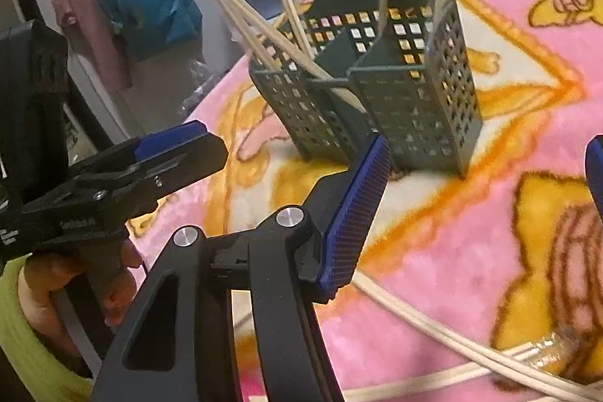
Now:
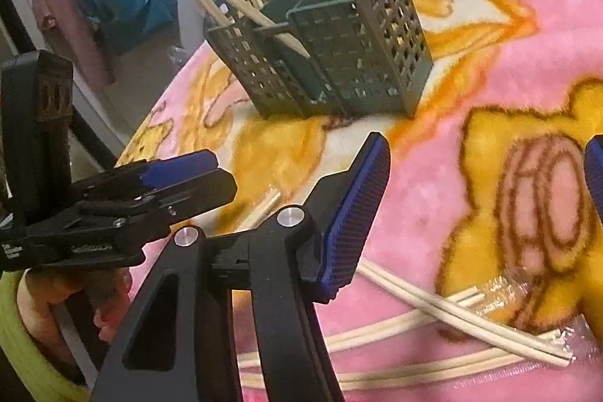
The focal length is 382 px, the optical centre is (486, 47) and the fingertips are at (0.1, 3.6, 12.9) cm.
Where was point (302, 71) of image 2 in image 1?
[354, 124]
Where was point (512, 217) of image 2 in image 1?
[563, 279]
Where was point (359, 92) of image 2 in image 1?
[411, 148]
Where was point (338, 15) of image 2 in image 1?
[402, 79]
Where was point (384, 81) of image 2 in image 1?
[440, 143]
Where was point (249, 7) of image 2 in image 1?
[299, 52]
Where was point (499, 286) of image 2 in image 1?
[552, 342]
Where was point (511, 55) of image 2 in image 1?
[563, 123]
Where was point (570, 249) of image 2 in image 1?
out of view
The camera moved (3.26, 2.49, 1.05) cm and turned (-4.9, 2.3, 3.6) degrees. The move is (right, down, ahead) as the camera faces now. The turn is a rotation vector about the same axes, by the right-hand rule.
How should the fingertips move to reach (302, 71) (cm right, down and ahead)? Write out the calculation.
Same point in image 1: (354, 124)
Lens distortion: too large to triangulate
Estimated depth ≈ 28.7 cm
Right of the camera ≈ -15.1 cm
Down from the camera ≈ 2.0 cm
From the fingertips = (right, down, depth) - fingertips = (-15.1, 2.0, 28.7) - (0.1, 3.6, 12.9) = (-15.2, -1.6, 15.8) cm
Would closing now pinch that exact spot? no
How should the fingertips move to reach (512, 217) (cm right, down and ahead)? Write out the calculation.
Same point in image 1: (563, 279)
Lens distortion: too large to triangulate
Estimated depth ≈ 20.0 cm
Right of the camera ≈ 1.4 cm
Down from the camera ≈ 9.6 cm
From the fingertips = (right, down, depth) - fingertips = (1.4, 9.6, 20.0) - (0.1, 3.6, 12.9) = (1.3, 6.0, 7.1) cm
Would closing now pinch that exact spot? no
